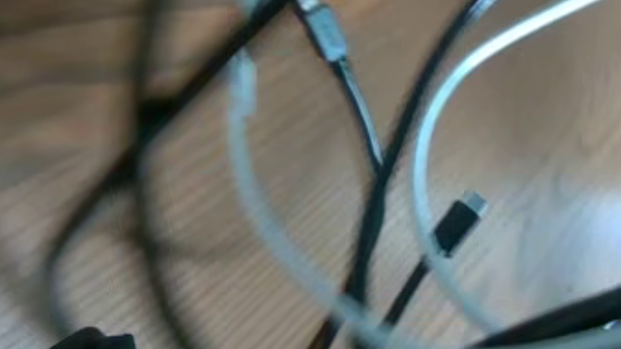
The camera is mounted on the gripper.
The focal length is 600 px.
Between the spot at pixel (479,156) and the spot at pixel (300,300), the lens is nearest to the spot at pixel (300,300).
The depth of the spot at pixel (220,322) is 8.0 in.
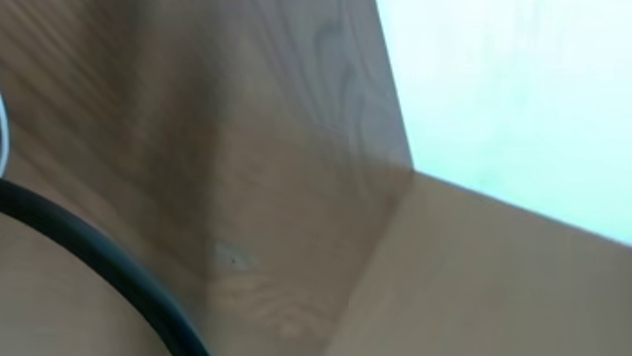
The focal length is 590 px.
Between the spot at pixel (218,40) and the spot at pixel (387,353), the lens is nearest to the spot at pixel (218,40).
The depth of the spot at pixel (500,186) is 38.6 in.
